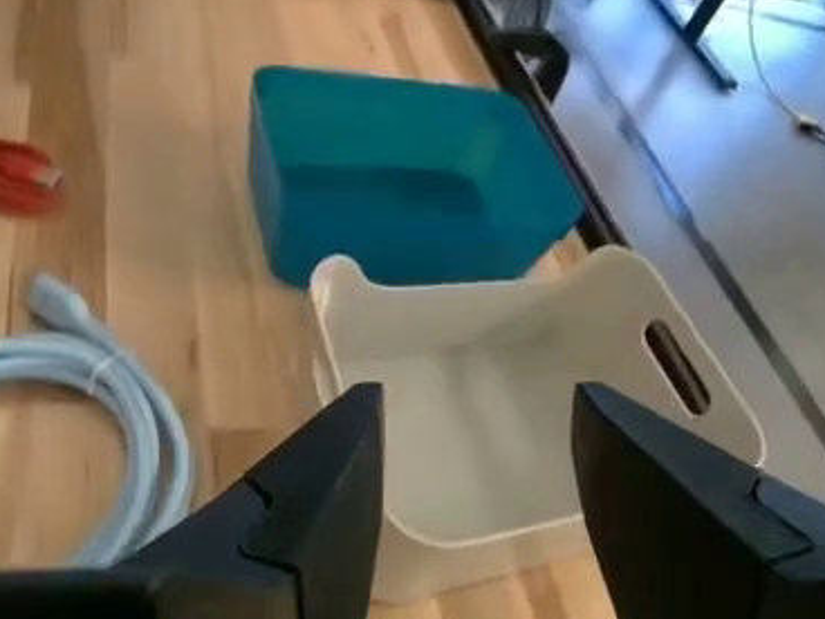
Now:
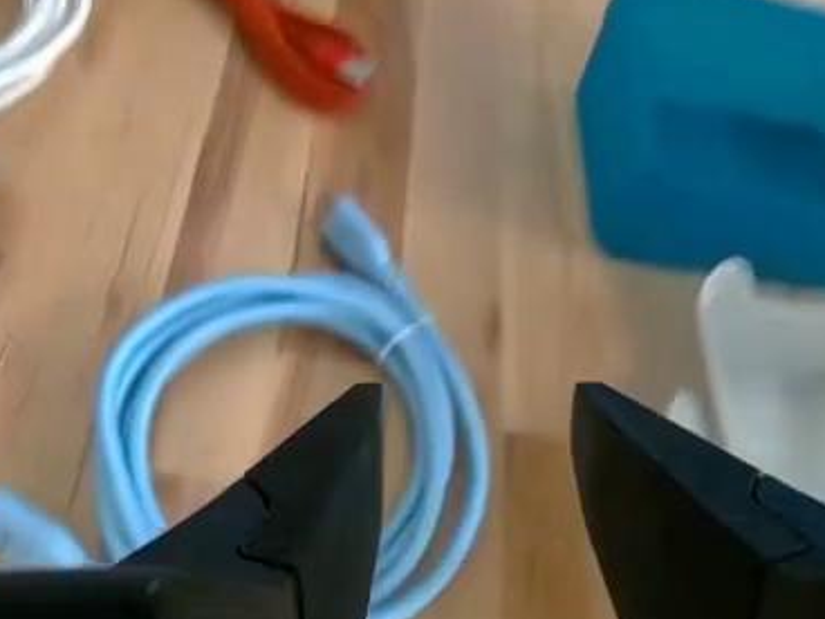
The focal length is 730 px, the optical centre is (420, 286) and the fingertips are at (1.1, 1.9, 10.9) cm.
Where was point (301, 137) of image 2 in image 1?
[4, 236]
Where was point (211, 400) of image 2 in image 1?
out of view
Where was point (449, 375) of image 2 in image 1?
[149, 394]
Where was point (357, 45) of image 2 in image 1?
[46, 158]
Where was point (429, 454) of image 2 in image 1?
[137, 457]
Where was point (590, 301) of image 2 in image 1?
[273, 322]
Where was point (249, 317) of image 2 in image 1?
out of view
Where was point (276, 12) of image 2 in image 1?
out of view
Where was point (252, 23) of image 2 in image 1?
out of view
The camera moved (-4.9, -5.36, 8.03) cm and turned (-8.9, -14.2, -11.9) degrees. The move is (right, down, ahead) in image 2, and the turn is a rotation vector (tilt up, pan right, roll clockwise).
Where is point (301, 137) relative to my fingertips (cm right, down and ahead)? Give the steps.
Match in image 1: (4, 236)
Lens distortion: small
Without the rotation = (4, 236) rotated by (8.9, 14.2, 11.9) degrees = (237, 69)
Parallax in y = 69 - 137 = -68 px
Pixels from centre = 69 - 286 = -217 px
Depth = (focal length * move down - pixels from centre * move ahead) / parallax = (730 * (-5.36) - (-217) * 8.03) / (-68) = (-3912.8 - (-1742.51)) / (-68) = -2170.29 / (-68) = 31.9 cm
Right of the camera = (x - centre x) * depth / focal length = (301 - 420) * 31.9 / 730 = -5.2 cm
Down from the camera = (y - centre y) * depth / focal length = (137 - 286) * 31.9 / 730 = -6.5 cm
From the fingertips = (right, down, depth) - fingertips = (-5.2, -6.5, 31.9) - (1.1, 1.9, 10.9) = (-6.3, -8.4, 21.0) cm
Is that point where the fingertips would close? no
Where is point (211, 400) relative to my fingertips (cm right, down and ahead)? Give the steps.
Match in image 1: out of view, so can't triangulate
Depth by eye ≈ 24.9 cm
Right of the camera = (x - centre x) * depth / focal length = (211 - 420) * 24.9 / 730 = -7.1 cm
Down from the camera = (y - centre y) * depth / focal length = (400 - 286) * 24.9 / 730 = 3.9 cm
From the fingertips = (right, down, depth) - fingertips = (-7.1, 3.9, 24.9) - (1.1, 1.9, 10.9) = (-8.2, 2.0, 14.0) cm
Is that point where the fingertips would close? no
